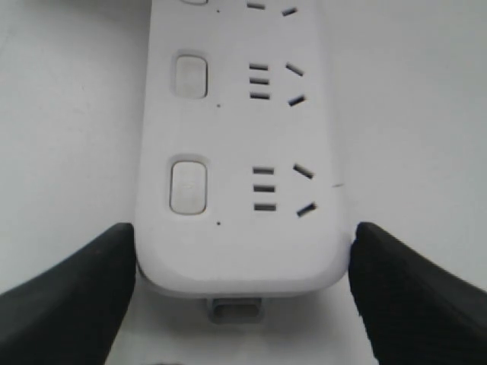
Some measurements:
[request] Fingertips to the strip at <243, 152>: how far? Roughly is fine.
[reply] That's about 0.04 meters.
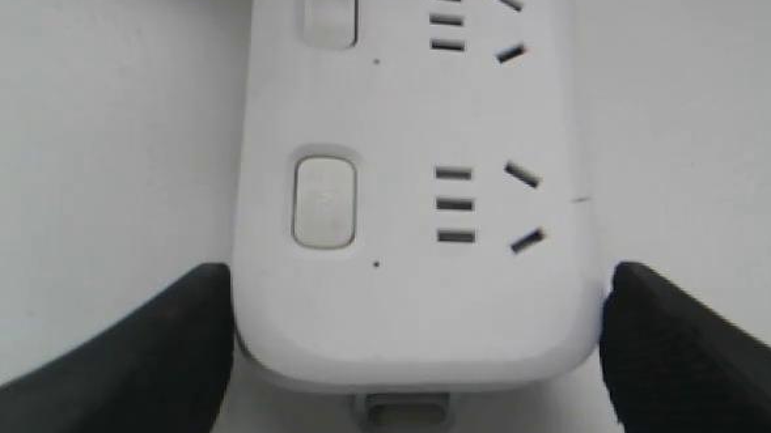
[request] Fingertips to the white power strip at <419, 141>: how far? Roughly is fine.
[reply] That's about 0.04 meters.
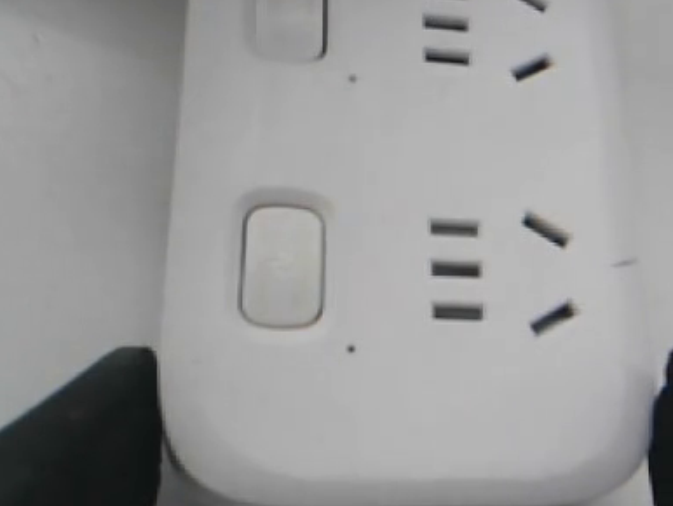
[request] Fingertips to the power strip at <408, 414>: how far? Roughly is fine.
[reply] That's about 0.02 meters.
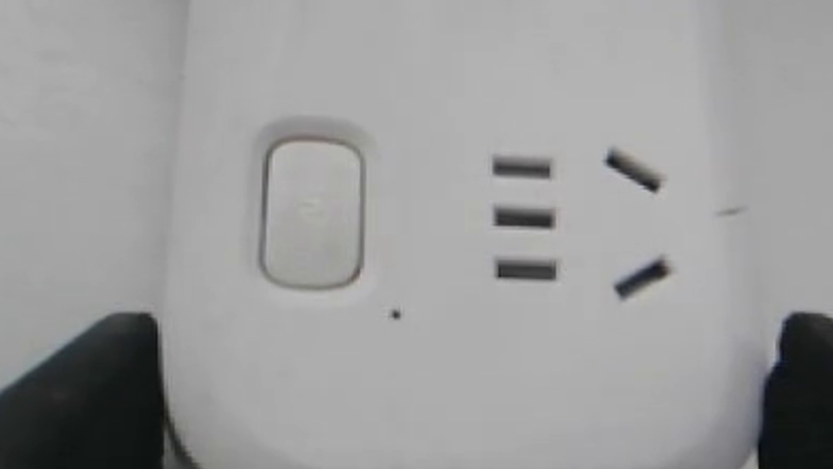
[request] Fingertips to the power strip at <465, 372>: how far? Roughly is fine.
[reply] That's about 0.02 meters.
